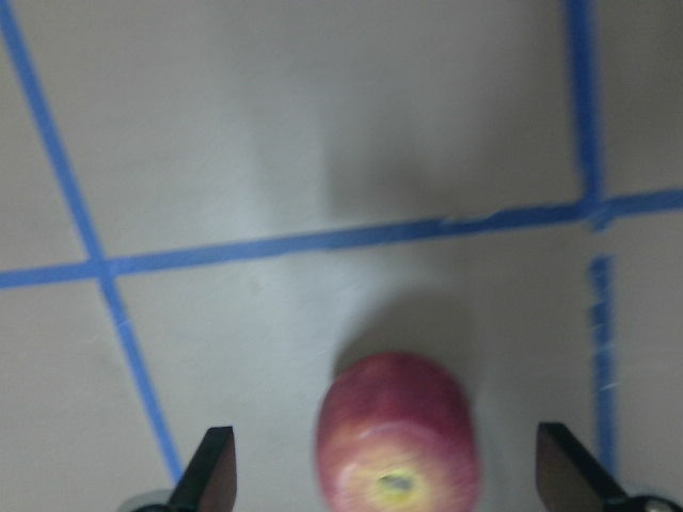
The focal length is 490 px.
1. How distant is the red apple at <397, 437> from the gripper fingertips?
~0.039 m
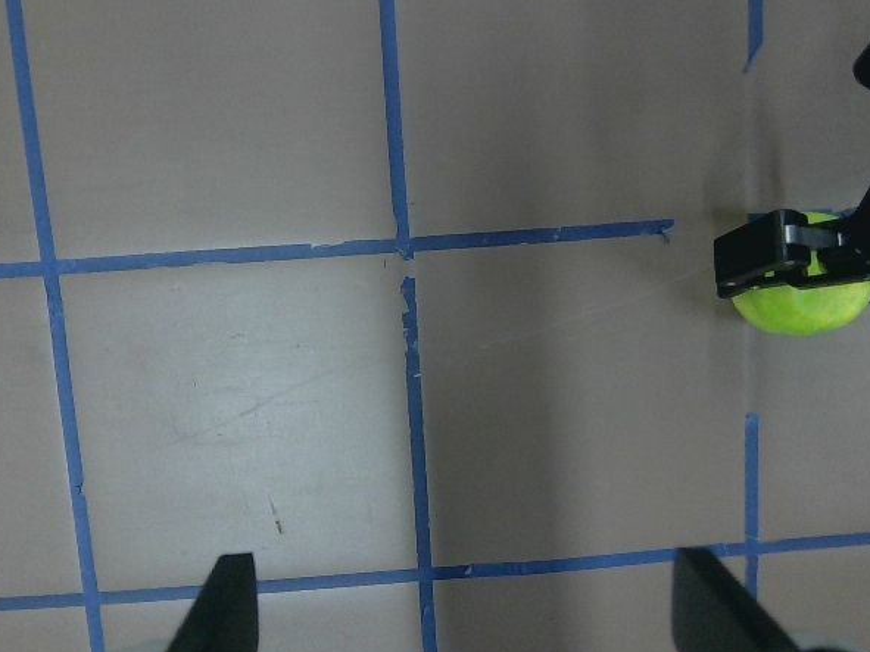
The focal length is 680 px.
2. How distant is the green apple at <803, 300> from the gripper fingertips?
~0.346 m
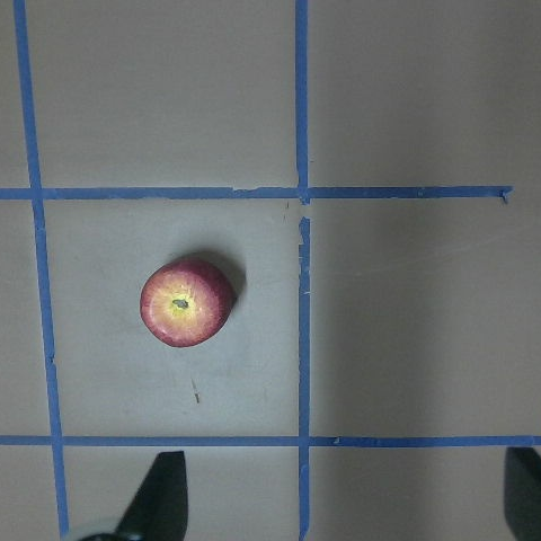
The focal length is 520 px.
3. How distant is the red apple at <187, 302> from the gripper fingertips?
~0.282 m
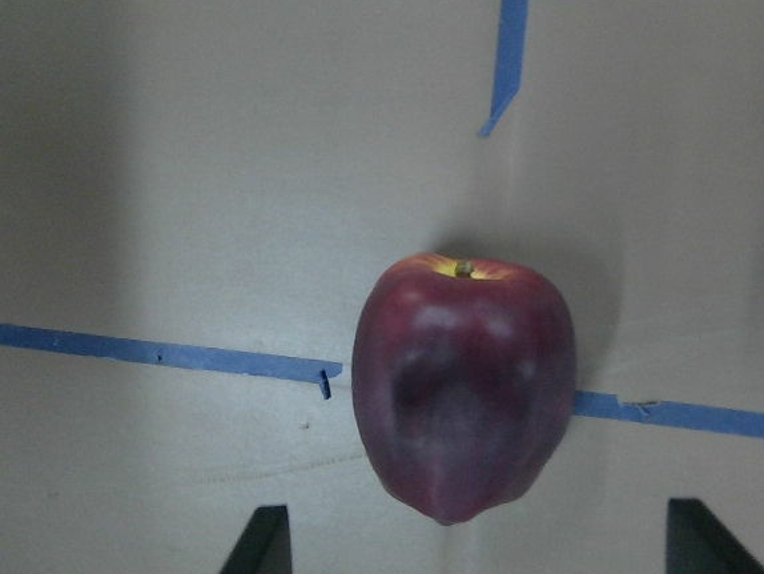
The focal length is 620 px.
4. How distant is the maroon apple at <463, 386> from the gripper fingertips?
~0.039 m
